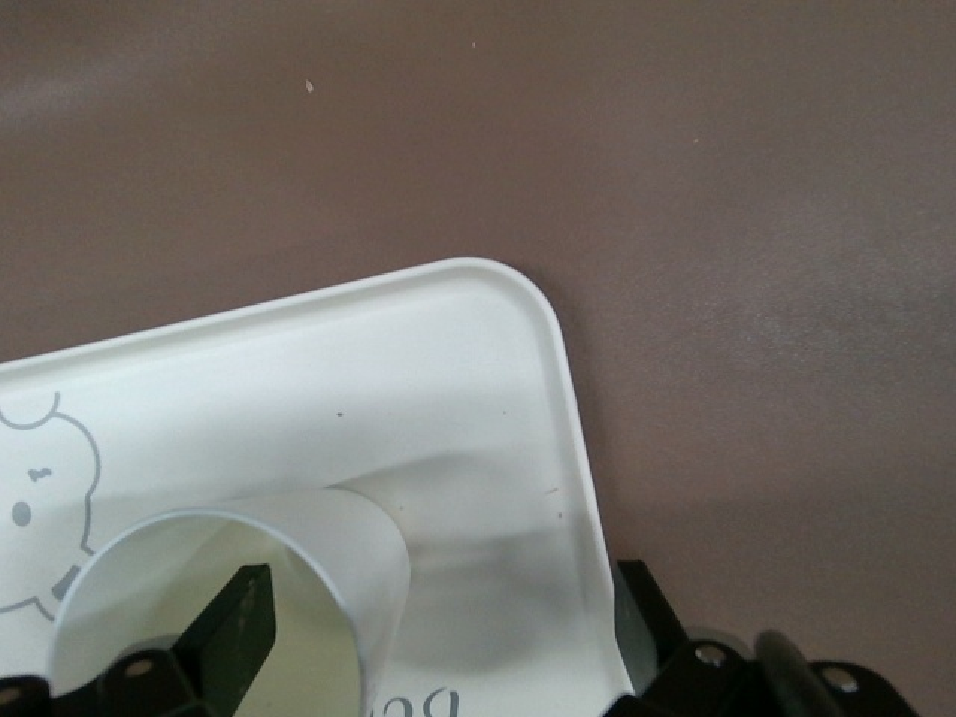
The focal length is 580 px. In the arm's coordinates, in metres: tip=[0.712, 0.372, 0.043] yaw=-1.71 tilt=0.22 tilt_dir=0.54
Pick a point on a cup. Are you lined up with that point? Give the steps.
Cup: at (321, 541)
Where the gripper would land: (467, 534)
Error right in the picture ≈ -0.026 m
Error up in the picture ≈ 0.014 m
Picture right, in the arm's axes = (cos(yaw), sin(yaw)) = (cos(-1.71), sin(-1.71)) = (-0.139, -0.990)
Picture up, in the arm's axes = (-sin(yaw), cos(yaw)) = (0.990, -0.139)
Move = error right × picture right + error up × picture up = -0.026 × (-0.139, -0.990) + 0.014 × (0.990, -0.139) = (0.017, 0.024) m
Target = tip + move = (0.712, 0.372) + (0.017, 0.024) = (0.729, 0.396) m
Distance to move = √(0.017² + 0.024²) = 0.029 m
Lined up (within 0.02 m)? 0.029 ≥ 0.02, so no
